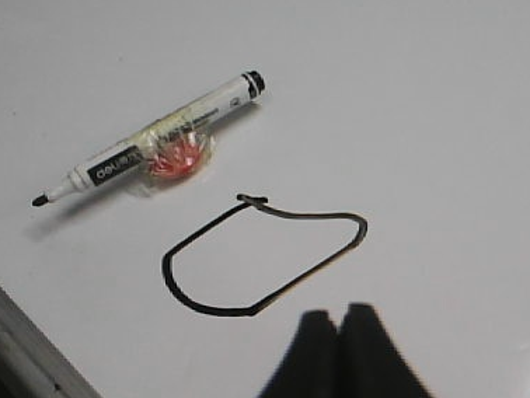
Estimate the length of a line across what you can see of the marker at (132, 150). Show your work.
Real span ≈ 13.9 cm
Edges: (35, 205), (263, 78)
Apparent span = √((263 − 35)² + (205 − 78)²) = 261 px
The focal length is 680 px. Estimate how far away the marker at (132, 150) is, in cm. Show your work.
Distance = focal length × real span ÷ apparent span = 680 × 13.9 ÷ 261 = 36.2 cm
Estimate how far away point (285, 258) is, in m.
0.339
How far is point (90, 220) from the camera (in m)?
0.370
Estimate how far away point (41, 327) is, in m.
0.329
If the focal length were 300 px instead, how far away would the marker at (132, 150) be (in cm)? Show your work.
Distance = focal length × real span ÷ apparent span = 300 × 13.9 ÷ 261 = 16.0 cm
